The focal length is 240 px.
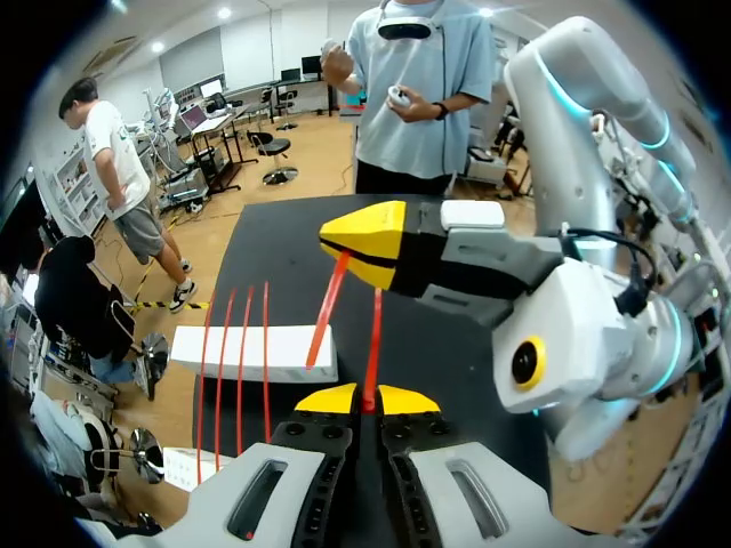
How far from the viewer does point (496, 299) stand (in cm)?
13.5

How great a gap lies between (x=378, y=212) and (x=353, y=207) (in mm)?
579

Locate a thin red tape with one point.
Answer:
[375,344]

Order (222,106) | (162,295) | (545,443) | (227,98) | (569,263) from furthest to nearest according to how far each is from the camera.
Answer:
(227,98) > (222,106) > (162,295) > (545,443) > (569,263)

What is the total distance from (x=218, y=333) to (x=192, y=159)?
9.563 feet

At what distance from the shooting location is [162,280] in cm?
141.3

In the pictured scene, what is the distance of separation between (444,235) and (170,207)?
3.000 m

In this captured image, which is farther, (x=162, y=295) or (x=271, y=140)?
(x=271, y=140)

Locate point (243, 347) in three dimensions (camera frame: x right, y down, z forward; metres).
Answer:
(-0.185, 0.096, 0.309)

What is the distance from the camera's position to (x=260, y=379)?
14.53 inches

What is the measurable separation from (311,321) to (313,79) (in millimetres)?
4342

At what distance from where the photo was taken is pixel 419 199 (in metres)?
0.709

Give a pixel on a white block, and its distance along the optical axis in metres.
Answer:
[257,352], 0.308 metres

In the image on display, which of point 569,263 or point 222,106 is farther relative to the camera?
point 222,106

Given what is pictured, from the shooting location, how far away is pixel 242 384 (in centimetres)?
37.4

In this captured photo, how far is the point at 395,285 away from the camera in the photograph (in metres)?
0.144

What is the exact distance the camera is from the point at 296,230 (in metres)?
0.609

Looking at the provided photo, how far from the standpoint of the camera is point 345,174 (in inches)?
88.02

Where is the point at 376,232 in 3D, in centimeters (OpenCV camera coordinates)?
(0.3, -2.4, 11.6)
